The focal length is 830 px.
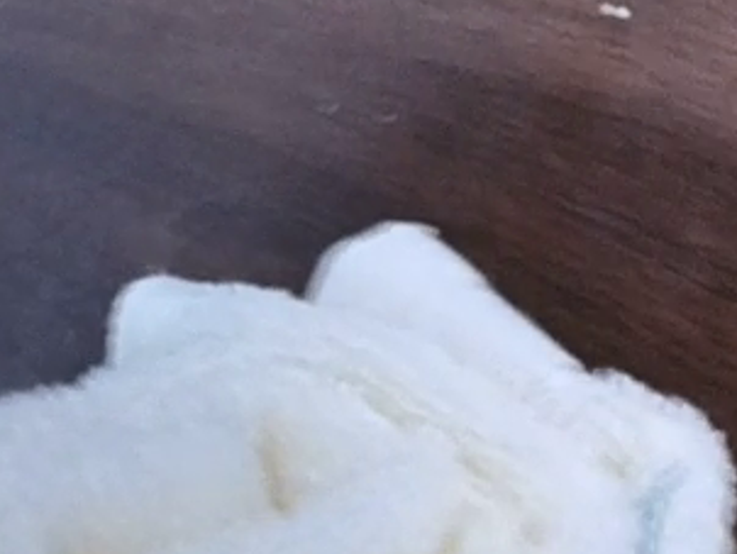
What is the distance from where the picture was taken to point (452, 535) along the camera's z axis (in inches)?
2.70

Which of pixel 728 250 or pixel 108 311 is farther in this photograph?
pixel 108 311

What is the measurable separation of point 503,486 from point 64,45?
0.10 meters

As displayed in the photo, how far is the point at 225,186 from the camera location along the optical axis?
4.34 inches

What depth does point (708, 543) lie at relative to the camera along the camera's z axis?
0.249 ft

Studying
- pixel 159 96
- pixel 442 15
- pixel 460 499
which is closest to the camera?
pixel 460 499

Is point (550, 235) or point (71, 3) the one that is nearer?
point (550, 235)

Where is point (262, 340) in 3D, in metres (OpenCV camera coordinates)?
(-0.011, 0.007, 0.085)

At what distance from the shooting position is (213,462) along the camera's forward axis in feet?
0.23

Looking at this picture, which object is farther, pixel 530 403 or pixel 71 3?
pixel 71 3

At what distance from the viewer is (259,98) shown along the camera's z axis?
10.8 cm

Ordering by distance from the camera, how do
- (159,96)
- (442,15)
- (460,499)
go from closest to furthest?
(460,499) → (442,15) → (159,96)

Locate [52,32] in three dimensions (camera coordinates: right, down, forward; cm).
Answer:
(-5.2, -4.2, 12.8)

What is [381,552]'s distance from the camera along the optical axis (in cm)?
6.6

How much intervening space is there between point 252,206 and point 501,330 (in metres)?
0.04

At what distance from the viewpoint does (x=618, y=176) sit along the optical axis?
3.38 inches

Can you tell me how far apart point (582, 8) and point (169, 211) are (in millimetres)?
62

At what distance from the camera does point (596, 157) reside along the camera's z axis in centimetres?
8.7

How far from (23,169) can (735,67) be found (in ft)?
0.36

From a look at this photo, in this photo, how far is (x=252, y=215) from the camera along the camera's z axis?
108mm

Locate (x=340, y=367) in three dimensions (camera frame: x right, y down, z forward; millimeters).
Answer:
(-3, 9, 82)

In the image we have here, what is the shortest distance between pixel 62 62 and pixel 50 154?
0.02m
